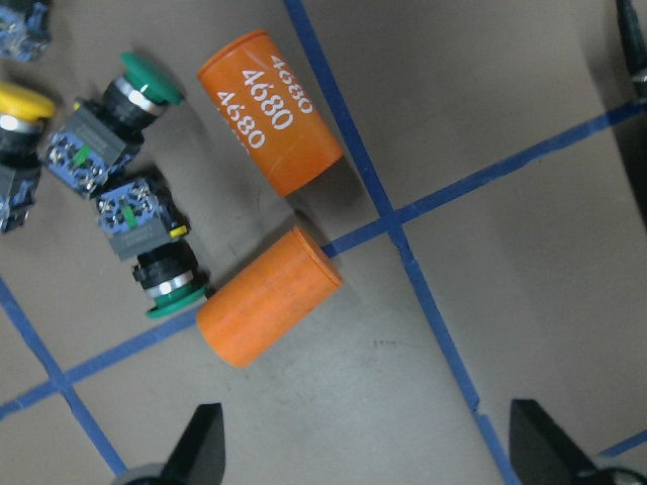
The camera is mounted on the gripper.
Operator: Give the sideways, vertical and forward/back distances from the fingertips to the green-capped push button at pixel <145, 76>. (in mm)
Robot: Left 109mm, up 136mm, forward 103mm.
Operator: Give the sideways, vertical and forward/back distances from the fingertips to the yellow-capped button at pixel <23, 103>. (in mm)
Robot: Left 175mm, up 122mm, forward 102mm.
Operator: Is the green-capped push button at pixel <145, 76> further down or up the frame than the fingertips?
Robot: Up.
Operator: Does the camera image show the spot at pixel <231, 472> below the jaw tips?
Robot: Yes.
